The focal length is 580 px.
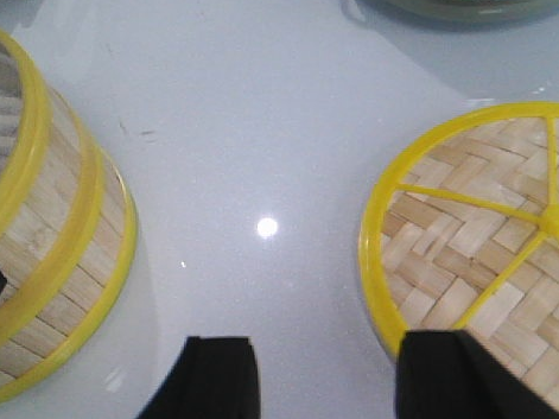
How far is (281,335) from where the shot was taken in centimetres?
36.2

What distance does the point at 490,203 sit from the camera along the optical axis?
1.123 feet

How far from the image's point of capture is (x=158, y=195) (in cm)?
43.4

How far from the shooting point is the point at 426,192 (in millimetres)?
364

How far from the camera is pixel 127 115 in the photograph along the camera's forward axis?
480 millimetres

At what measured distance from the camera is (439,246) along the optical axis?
34.0cm

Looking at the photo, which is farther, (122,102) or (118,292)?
(122,102)

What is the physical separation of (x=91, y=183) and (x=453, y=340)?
30.1 cm

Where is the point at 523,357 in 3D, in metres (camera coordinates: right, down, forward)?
(0.129, 0.078, 0.301)

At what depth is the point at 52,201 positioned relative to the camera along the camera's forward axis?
0.323 m

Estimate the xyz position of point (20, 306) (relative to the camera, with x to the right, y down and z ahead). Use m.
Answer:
(-0.138, 0.052, 0.325)

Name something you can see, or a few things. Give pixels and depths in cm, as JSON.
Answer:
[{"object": "lid", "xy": [545, 261], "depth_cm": 31.6}]

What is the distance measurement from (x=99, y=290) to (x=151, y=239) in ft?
0.180

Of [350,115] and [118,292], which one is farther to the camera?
[350,115]

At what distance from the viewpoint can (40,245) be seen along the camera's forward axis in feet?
1.052

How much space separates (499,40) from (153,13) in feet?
0.987

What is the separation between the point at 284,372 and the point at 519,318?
0.454 feet
